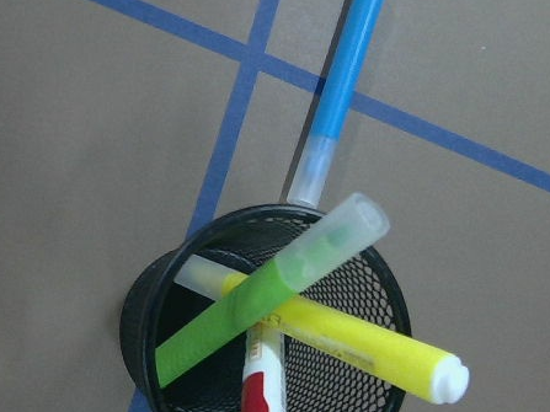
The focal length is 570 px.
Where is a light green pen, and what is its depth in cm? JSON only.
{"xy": [356, 224], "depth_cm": 16.9}
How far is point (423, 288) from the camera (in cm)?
30.3
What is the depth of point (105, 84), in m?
0.27
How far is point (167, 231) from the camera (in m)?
0.27
